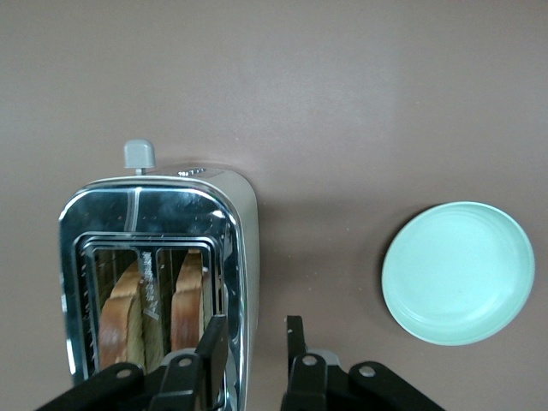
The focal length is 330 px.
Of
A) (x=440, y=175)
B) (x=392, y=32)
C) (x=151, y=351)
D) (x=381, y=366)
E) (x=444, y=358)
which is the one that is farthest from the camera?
(x=444, y=358)

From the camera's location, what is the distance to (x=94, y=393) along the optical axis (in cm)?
9.9

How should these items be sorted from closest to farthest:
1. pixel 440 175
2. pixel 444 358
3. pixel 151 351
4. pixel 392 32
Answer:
pixel 151 351, pixel 392 32, pixel 440 175, pixel 444 358

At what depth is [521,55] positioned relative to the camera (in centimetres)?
40.7

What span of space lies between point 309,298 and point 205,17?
0.39 m

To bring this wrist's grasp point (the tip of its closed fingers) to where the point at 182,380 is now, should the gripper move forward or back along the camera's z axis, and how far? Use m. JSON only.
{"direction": "back", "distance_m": 0.059}

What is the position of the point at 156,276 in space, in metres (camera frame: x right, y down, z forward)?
(-0.099, 0.055, 0.271)

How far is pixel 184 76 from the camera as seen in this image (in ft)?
1.36

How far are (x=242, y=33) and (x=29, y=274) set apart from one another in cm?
43.5

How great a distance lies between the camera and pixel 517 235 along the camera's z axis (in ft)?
1.41

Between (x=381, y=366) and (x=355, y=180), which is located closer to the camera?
(x=381, y=366)

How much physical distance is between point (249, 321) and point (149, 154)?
0.585ft

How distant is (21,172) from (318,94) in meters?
0.40

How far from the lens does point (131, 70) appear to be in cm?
41.2

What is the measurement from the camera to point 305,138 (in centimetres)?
42.6

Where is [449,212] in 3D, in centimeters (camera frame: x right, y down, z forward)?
(22.8, 0.5, 43.4)

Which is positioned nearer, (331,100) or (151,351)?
(151,351)

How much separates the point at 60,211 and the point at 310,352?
1.457 feet

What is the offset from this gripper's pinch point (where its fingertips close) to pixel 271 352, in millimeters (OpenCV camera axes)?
(3, 145, 315)

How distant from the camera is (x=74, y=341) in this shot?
0.905 ft

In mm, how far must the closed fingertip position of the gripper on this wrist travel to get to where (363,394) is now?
73

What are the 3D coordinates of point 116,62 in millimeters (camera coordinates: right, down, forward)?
(-199, -184, 411)

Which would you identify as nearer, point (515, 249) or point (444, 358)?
point (515, 249)

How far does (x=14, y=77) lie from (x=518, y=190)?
66.7 centimetres

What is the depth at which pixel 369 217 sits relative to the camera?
1.455 feet

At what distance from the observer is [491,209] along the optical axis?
0.42 m

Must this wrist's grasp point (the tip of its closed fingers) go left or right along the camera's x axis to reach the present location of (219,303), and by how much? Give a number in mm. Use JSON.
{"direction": "left", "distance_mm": 37}
